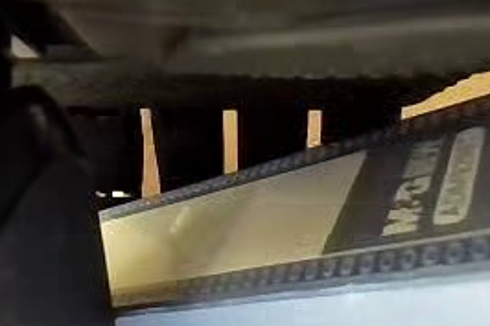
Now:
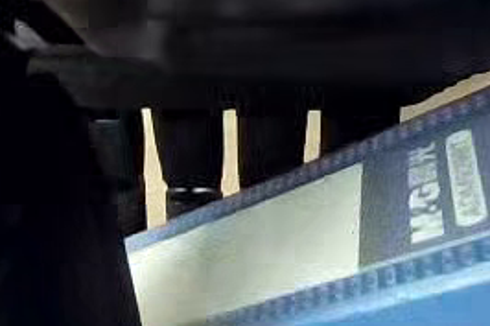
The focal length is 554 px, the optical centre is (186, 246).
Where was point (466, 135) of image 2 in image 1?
on the gripper
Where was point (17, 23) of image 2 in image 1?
on the gripper
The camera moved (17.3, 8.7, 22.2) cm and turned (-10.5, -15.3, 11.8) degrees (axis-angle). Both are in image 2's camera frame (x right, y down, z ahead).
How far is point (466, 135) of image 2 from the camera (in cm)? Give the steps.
Match in image 1: it moves with the camera, so can't triangulate
Depth by eye ≈ 7.5 cm
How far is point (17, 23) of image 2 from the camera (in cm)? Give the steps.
Match in image 1: it moves with the camera, so can't triangulate
Depth by eye ≈ 5.7 cm
